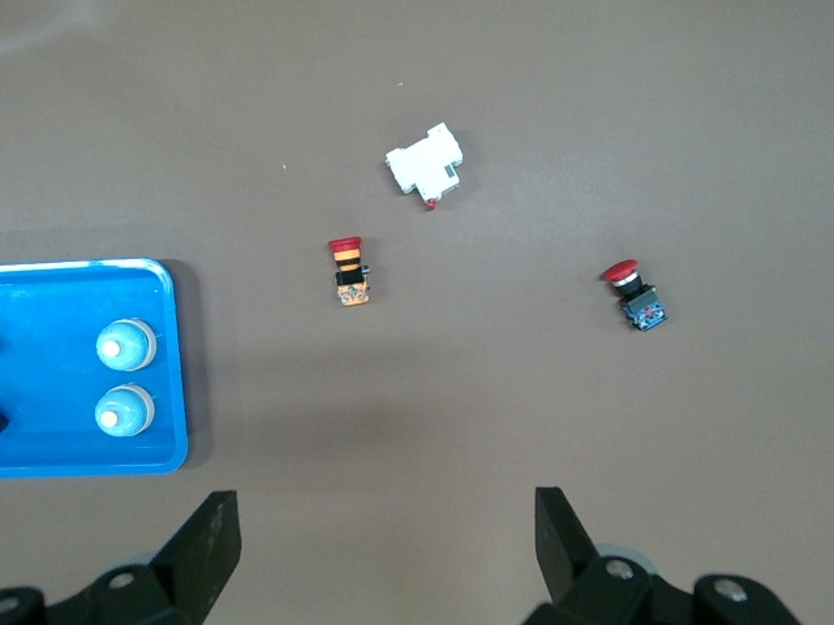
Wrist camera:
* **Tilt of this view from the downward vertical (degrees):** 6
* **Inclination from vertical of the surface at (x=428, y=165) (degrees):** 90
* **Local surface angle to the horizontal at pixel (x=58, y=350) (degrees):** 1
